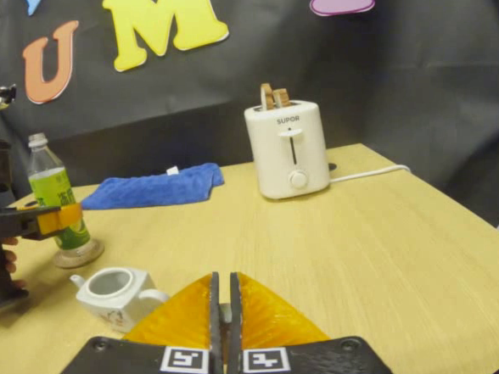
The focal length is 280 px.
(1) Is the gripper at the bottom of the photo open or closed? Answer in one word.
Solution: Closed
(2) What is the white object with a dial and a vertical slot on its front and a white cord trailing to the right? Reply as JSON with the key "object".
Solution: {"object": "toaster"}
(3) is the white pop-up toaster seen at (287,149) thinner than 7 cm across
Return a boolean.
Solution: false
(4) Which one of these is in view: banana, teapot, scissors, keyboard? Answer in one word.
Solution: Teapot
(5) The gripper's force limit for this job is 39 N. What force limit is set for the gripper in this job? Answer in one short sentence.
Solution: The gripper's force limit is 39 N.
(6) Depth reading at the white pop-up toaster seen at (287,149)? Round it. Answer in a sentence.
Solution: By my estimate, the white pop-up toaster seen at (287,149) is 45 cm from the camera.
